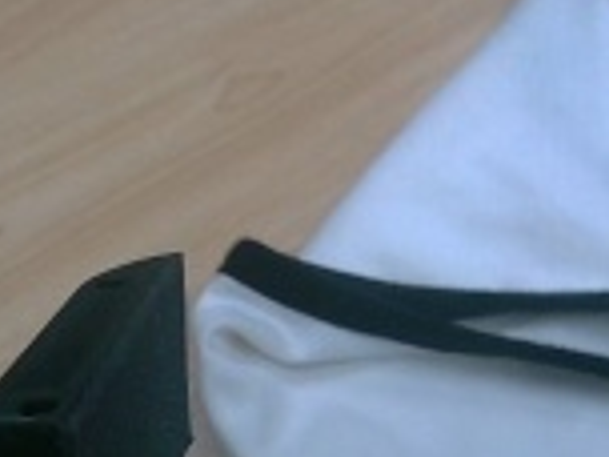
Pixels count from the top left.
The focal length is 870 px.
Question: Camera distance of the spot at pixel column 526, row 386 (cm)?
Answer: Roughly 17.0 cm.

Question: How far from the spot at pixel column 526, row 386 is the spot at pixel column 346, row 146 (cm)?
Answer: Roughly 8.0 cm.

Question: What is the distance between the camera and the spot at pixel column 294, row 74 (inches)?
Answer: Roughly 9.4 in.

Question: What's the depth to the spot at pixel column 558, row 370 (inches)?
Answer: Roughly 6.8 in.

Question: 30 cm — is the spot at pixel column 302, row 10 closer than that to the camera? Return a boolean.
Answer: True

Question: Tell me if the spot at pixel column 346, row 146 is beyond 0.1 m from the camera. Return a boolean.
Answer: True

